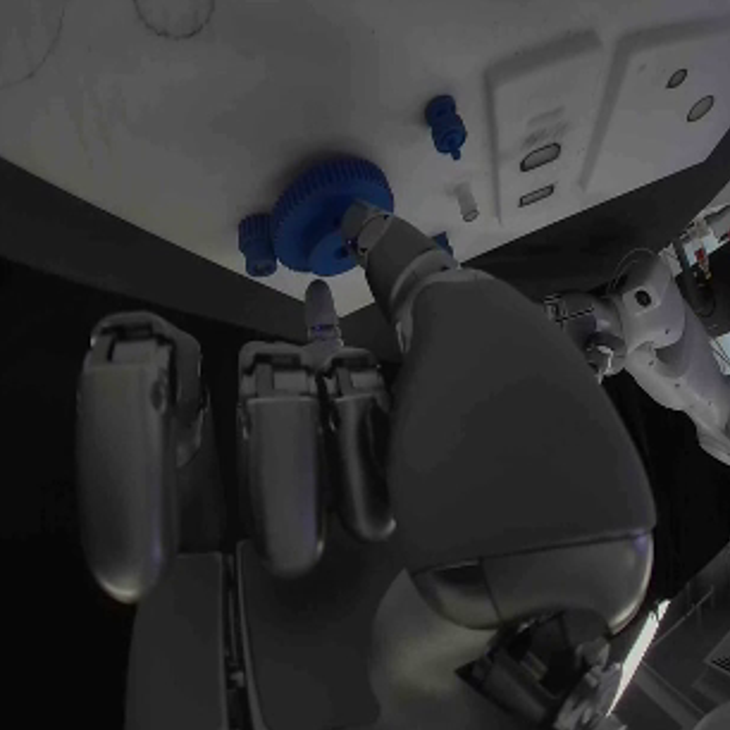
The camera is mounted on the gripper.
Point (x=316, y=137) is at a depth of 4.5 inches.
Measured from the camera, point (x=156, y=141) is 3.6 inches away.
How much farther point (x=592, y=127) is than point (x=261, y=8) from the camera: 2.4 inches.
